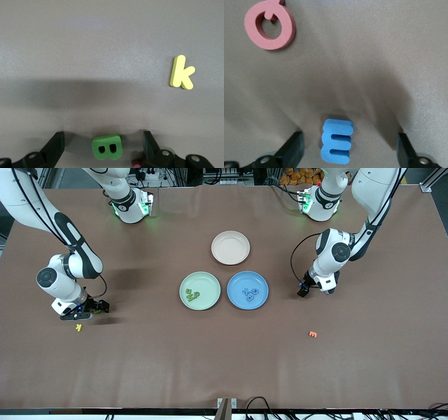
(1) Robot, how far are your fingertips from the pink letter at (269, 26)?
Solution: ~0.120 metres.
